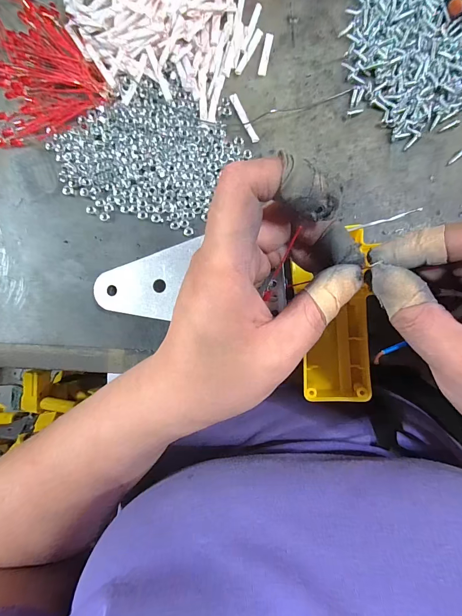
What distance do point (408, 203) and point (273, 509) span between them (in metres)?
0.23

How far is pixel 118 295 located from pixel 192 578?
172mm

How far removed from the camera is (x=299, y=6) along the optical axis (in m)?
0.24

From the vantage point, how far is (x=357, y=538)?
0.15 m

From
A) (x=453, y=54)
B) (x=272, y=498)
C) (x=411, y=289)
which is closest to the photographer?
(x=411, y=289)

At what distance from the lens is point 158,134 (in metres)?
0.24

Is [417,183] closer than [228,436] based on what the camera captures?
Yes

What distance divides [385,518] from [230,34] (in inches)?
12.82

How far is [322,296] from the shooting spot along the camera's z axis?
0.483 feet

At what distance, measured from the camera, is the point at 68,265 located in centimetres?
24.5

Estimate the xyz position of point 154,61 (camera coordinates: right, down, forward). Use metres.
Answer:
(-0.055, -0.178, 0.230)

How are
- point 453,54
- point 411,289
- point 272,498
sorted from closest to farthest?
point 411,289 → point 272,498 → point 453,54

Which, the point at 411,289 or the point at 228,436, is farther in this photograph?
the point at 228,436

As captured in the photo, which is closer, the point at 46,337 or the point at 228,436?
the point at 46,337

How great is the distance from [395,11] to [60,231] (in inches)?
11.65

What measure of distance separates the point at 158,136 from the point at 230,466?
235mm

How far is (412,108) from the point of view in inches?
9.21

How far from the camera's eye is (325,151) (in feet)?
0.79

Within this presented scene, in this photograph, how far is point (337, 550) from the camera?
0.15m

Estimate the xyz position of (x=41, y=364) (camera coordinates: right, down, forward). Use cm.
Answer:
(-14.6, 4.4, 24.6)

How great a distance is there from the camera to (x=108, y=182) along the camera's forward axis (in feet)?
0.79

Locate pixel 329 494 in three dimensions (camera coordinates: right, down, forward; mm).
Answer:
(53, 101, 172)

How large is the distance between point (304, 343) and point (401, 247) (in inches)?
2.43
